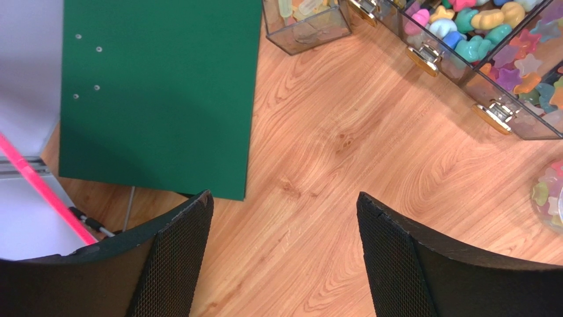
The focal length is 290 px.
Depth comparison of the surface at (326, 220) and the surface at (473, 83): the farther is the surface at (326, 220).
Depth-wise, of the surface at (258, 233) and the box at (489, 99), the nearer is the box at (489, 99).
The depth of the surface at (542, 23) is 25.2 cm.
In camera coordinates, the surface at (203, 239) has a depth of 13.3 cm.
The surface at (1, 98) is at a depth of 47.3 cm.
